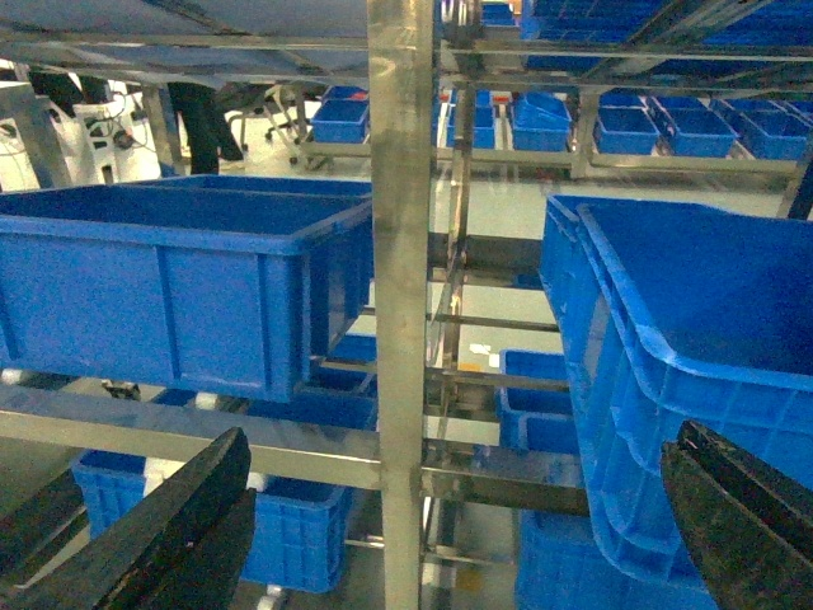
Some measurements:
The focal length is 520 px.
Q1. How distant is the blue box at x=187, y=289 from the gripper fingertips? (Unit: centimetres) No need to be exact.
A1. 45

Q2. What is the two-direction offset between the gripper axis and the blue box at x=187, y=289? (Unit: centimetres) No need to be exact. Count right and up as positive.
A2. (-22, -15)

